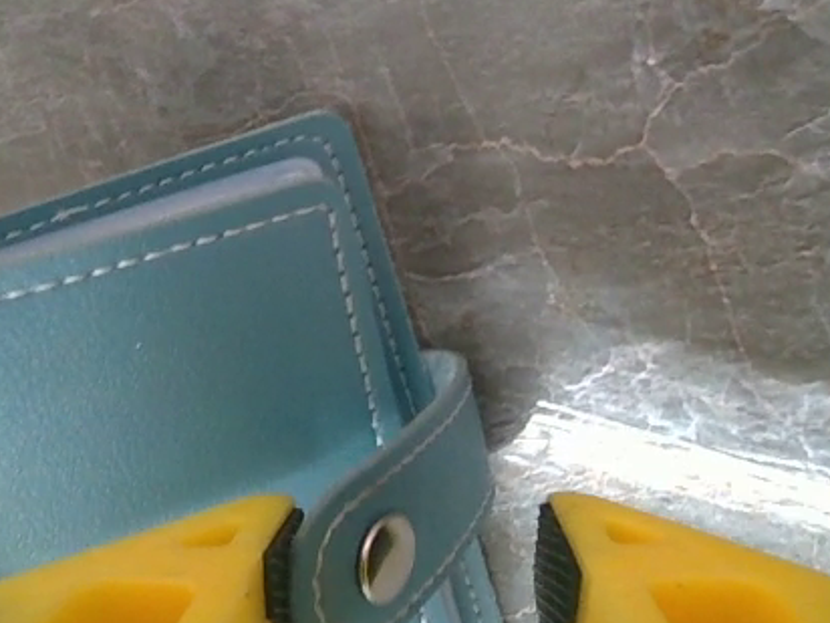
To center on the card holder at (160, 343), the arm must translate left.
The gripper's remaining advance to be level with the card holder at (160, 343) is 1 centimeter.
